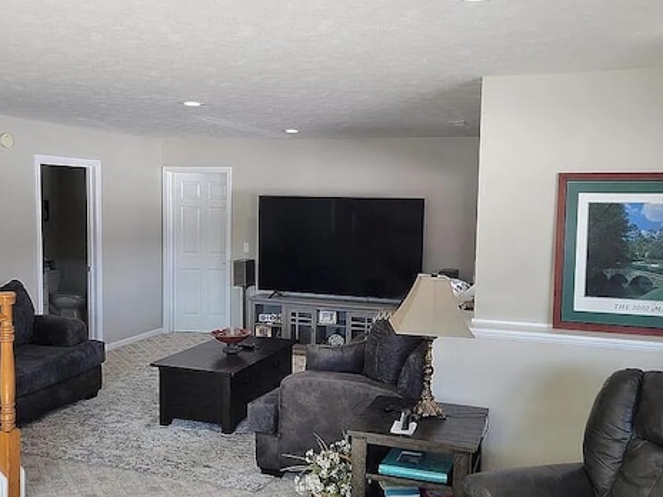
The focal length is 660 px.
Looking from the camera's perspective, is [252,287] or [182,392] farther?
[252,287]

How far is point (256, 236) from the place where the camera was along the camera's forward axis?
25.2 ft

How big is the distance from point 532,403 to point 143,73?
2752 millimetres

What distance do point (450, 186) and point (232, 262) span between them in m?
2.62

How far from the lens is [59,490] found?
3.73 m

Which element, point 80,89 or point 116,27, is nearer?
point 116,27

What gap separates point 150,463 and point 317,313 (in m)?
3.19

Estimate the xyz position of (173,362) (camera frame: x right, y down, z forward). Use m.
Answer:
(-1.14, 0.82, 4.79)

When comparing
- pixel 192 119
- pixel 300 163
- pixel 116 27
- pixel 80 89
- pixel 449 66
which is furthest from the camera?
pixel 300 163

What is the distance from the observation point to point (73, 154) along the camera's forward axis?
253 inches

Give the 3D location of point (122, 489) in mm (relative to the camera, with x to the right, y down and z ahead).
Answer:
(-1194, 1373, 3775)

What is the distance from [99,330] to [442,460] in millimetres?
4853

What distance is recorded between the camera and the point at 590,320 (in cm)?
356

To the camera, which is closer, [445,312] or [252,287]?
[445,312]

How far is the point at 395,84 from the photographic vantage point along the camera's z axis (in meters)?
3.82

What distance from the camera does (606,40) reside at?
110 inches

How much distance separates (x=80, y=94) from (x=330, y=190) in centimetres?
345

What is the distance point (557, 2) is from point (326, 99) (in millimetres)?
2270

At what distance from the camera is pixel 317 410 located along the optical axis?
3.83 m

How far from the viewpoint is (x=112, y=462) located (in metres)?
4.14

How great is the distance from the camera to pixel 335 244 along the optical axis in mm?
7130

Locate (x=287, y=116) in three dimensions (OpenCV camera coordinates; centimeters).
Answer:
(-35, -105, 530)

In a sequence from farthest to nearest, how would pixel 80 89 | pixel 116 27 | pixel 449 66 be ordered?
pixel 80 89
pixel 449 66
pixel 116 27
